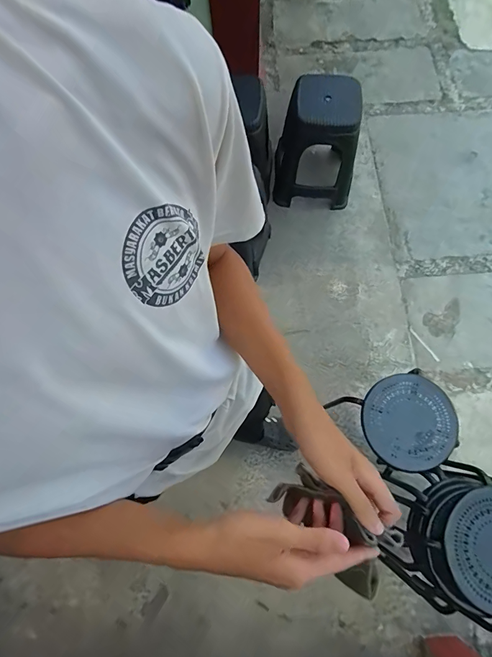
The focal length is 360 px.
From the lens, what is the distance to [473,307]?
1.830 m

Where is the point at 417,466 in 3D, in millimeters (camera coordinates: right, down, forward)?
(510, 410, 1071)

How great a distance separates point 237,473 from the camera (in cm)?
142.1

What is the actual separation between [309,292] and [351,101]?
32.20 inches

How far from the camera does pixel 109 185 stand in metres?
0.205

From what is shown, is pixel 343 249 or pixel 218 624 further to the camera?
pixel 343 249

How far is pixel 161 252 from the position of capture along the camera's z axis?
0.801ft

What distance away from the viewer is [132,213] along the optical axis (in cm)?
22.0

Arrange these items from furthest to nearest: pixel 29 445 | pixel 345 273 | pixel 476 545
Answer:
pixel 345 273, pixel 476 545, pixel 29 445

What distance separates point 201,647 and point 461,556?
949 millimetres

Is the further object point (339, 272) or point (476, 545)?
point (339, 272)

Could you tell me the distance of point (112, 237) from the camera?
215mm

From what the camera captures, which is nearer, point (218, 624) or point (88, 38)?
point (88, 38)

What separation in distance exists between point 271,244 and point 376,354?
75.4 cm

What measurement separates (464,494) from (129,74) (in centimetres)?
112.8

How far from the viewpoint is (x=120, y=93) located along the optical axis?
0.193m

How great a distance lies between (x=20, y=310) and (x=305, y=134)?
65.39 inches

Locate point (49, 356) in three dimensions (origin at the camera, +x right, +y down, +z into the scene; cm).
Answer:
(-11.6, 1.6, 21.2)

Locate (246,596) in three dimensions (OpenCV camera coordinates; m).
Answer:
(0.003, 0.997, 1.338)

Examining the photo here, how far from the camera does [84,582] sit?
131.6cm

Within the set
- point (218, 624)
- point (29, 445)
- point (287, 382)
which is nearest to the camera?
point (29, 445)

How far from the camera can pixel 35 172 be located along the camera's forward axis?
17.6 cm

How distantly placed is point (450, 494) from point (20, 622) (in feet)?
5.154
